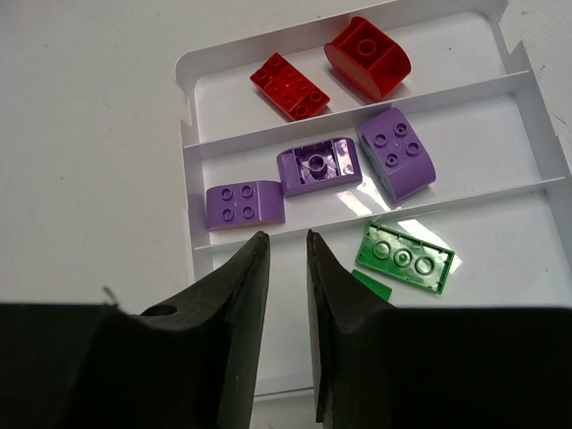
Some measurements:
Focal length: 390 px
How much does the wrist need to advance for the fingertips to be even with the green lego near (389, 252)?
Roughly 6.5 cm.

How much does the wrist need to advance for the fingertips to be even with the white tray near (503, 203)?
Roughly 9.7 cm.

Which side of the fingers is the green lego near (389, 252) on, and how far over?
I'd say 6.8 cm to the right.

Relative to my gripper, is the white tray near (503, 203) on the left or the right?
Right, no doubt.

